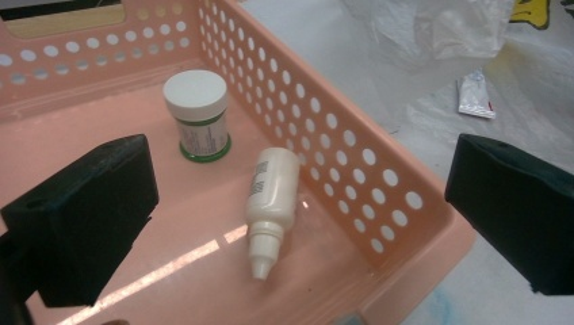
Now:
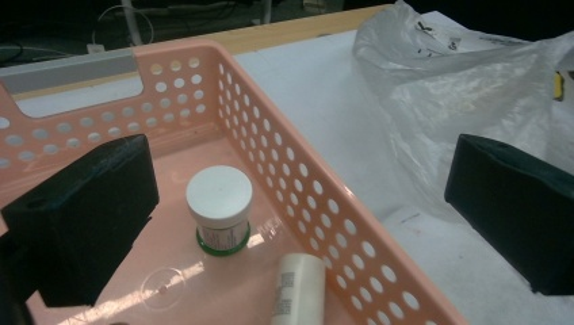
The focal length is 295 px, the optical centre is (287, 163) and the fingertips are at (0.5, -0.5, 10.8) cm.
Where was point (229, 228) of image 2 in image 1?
[207, 123]
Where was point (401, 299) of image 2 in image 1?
[382, 181]
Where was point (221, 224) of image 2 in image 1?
[198, 114]
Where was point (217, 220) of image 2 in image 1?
[194, 109]
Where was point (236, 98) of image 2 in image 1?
[221, 26]
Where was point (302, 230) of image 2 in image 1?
[280, 137]
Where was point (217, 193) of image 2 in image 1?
[193, 88]
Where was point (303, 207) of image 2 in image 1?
[284, 115]
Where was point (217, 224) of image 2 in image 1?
[194, 114]
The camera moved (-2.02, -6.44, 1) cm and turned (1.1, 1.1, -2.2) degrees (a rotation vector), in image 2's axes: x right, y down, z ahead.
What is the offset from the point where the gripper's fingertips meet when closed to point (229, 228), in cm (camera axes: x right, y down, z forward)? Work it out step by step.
Same point in image 1: (207, 123)
Lens distortion: small
Without the rotation = (207, 123) rotated by (-1.1, -1.1, 2.2) degrees = (203, 125)
Parallax in y = 125 - 228 = -103 px
Pixels from centre = 125 - 163 = -38 px
Depth = (focal length * move down - pixels from centre * move ahead) / parallax = (295 * (-6.44) - (-38) * 1) / (-103) = (-1899.8 - (-38)) / (-103) = -1861.8 / (-103) = 18.1 cm
Right of the camera = (x - centre x) * depth / focal length = (229 - 287) * 18.1 / 295 = -3.6 cm
Down from the camera = (y - centre y) * depth / focal length = (228 - 163) * 18.1 / 295 = 4.0 cm
Offset = (right, down, depth) - fingertips = (-3.6, 4.0, 18.1) - (0.5, -0.5, 10.8) = (-4.1, 4.5, 7.3) cm
Between the fingers? no
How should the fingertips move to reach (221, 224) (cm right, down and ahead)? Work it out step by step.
Same point in image 1: (198, 114)
Lens distortion: small
Without the rotation = (198, 114) rotated by (-1.1, -1.1, 2.2) degrees = (194, 116)
Parallax in y = 116 - 224 = -108 px
Pixels from centre = 116 - 163 = -47 px
Depth = (focal length * move down - pixels from centre * move ahead) / parallax = (295 * (-6.44) - (-47) * 1) / (-108) = (-1899.8 - (-47)) / (-108) = -1852.8 / (-108) = 17.2 cm
Right of the camera = (x - centre x) * depth / focal length = (221 - 287) * 17.2 / 295 = -3.8 cm
Down from the camera = (y - centre y) * depth / focal length = (224 - 163) * 17.2 / 295 = 3.6 cm
Offset = (right, down, depth) - fingertips = (-3.8, 3.6, 17.2) - (0.5, -0.5, 10.8) = (-4.3, 4.1, 6.4) cm
Between the fingers? no
